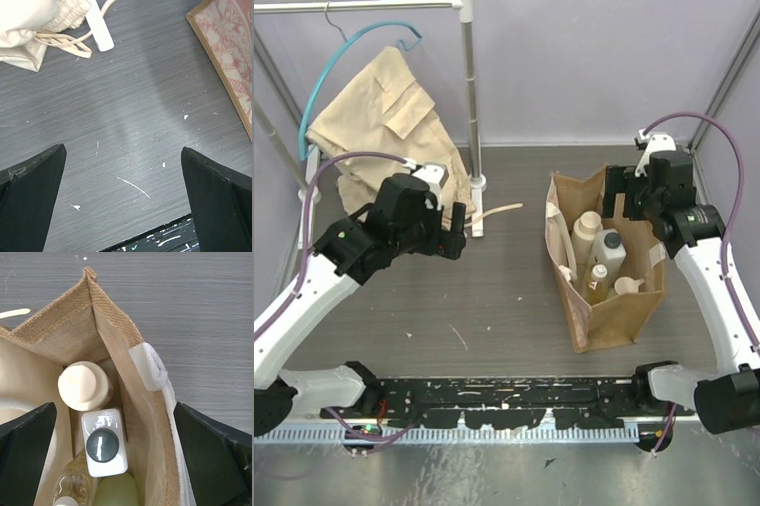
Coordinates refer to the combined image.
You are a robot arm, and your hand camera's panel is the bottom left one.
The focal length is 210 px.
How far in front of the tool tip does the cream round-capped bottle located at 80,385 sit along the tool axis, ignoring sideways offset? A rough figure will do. 7 cm.
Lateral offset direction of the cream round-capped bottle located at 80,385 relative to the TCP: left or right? Left.
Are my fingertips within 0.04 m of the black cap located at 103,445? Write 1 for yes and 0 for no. 0
